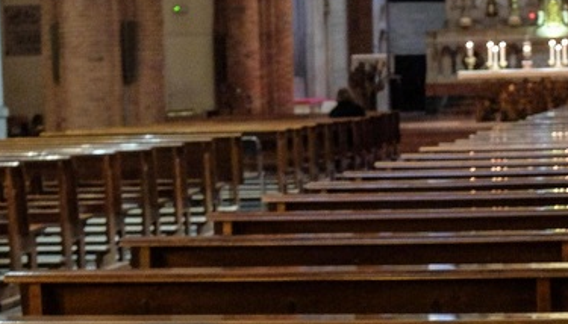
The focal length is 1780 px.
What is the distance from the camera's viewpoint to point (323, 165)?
1967cm

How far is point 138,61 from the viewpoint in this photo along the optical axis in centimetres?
2281

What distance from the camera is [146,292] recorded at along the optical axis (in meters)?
5.34

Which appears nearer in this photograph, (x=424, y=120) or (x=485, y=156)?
(x=485, y=156)

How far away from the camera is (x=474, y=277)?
5139 millimetres

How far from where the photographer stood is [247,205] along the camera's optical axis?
17432 millimetres

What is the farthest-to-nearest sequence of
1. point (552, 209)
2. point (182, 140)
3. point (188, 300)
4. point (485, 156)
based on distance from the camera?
1. point (182, 140)
2. point (485, 156)
3. point (552, 209)
4. point (188, 300)

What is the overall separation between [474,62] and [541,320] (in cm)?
3055

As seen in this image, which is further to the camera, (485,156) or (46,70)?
(46,70)

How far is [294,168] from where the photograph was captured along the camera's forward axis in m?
17.7

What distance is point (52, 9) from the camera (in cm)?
2227

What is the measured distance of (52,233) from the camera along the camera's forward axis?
1476 centimetres

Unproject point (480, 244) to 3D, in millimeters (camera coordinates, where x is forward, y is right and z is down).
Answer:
(6256, 691, 290)

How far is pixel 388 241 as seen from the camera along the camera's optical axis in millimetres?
6280

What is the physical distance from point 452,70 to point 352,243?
29373 millimetres

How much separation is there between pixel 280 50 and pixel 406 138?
102 inches

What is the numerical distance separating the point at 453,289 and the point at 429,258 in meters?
1.16

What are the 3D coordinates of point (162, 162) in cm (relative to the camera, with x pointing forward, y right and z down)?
(1403, -96, 1)

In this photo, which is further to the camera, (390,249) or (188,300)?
(390,249)

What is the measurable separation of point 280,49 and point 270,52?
0.22 m

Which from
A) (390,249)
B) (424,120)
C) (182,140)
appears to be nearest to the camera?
(390,249)

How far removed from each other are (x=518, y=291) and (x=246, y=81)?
75.7 ft

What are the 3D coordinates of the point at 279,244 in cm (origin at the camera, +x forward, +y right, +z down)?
(635, -2, 30)
